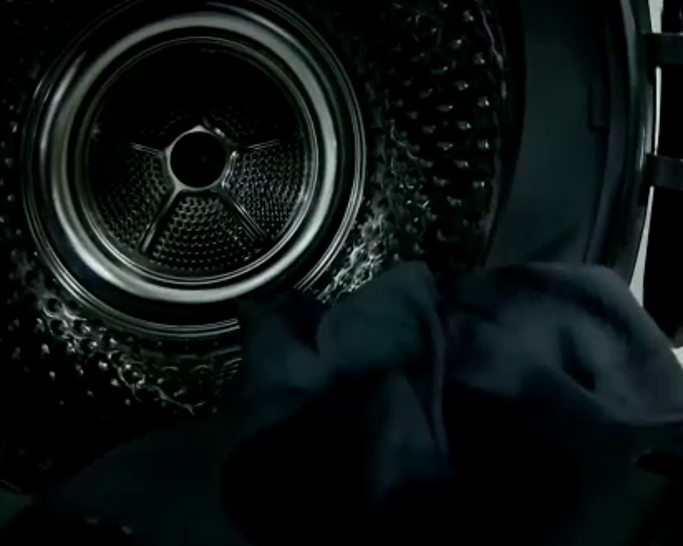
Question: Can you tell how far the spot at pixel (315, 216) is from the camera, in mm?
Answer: Depth: 483 mm.

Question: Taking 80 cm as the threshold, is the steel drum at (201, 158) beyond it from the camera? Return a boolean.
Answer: False

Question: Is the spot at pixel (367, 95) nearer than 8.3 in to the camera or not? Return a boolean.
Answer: False

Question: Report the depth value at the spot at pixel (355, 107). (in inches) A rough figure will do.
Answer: It's roughly 17 in from the lens.

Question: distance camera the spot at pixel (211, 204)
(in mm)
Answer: The spot at pixel (211, 204) sits about 416 mm away.

